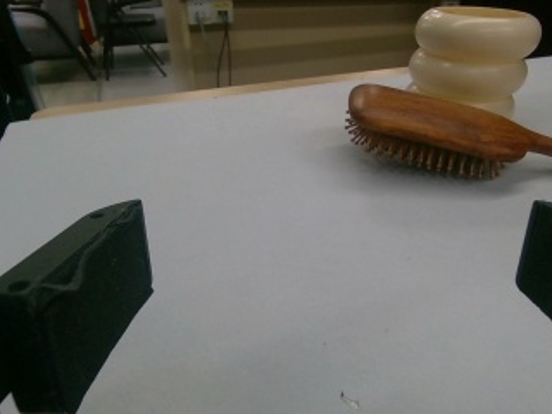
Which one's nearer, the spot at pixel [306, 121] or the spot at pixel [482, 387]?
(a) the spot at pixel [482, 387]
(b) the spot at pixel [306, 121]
a
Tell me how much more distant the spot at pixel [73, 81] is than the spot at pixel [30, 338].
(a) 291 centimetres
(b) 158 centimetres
a
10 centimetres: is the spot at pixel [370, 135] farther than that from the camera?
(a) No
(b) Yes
b
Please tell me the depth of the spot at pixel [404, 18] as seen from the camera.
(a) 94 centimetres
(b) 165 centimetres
b
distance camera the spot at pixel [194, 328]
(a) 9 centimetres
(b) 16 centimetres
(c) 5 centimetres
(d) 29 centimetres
b
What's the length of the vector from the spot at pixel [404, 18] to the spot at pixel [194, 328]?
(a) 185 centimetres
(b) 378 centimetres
a
